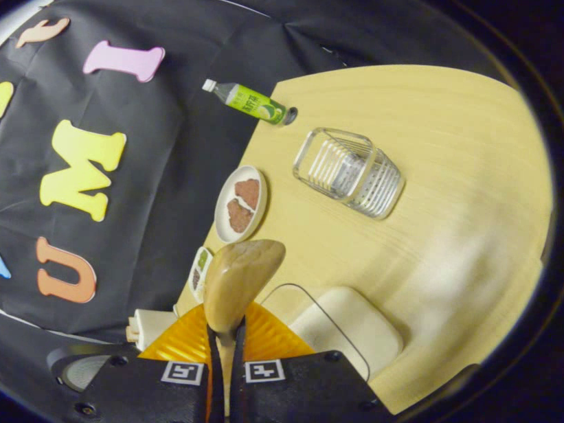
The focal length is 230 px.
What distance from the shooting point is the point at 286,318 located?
32.6 centimetres

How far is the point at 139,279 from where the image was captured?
27.56 inches

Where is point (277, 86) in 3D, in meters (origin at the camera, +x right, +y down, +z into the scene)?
(0.012, -0.409, 0.548)

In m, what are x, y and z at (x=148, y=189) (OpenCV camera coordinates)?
(-0.440, -0.088, 0.631)

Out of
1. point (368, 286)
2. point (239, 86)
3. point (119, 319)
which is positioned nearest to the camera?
point (368, 286)

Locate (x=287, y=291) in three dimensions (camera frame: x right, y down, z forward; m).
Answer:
(0.016, 0.153, 0.354)

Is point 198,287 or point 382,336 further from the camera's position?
point 198,287

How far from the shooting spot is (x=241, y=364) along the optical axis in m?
0.066

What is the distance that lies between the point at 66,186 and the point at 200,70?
65.3cm

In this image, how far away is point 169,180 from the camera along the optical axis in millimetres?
657

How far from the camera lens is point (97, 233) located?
0.571 meters

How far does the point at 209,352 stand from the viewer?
7.4cm

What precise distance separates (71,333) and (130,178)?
2.946 ft

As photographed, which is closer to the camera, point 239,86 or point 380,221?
point 380,221

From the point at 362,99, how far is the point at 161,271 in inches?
35.27

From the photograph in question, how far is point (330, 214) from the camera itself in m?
0.341

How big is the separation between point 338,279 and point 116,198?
0.712 m

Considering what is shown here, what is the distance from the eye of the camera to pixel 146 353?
62 millimetres

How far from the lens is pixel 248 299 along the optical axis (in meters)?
0.095

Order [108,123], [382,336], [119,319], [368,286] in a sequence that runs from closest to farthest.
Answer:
[382,336] → [368,286] → [108,123] → [119,319]

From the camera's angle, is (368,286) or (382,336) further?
(368,286)

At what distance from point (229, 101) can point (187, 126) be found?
0.303 meters

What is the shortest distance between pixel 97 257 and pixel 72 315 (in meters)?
0.389
